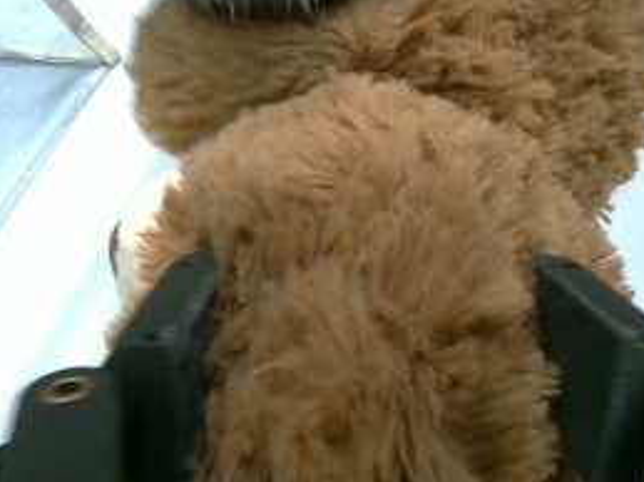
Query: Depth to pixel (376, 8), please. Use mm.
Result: Pixel (376, 8) appears at a camera distance of 127mm.
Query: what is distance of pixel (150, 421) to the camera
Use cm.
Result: Looking through the camera, pixel (150, 421) is about 7.0cm away.
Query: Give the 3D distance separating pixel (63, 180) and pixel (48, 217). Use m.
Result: A string stretched from pixel (63, 180) to pixel (48, 217) would measure 0.023m.
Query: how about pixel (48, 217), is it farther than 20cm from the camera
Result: Yes
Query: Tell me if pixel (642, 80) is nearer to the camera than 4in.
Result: No
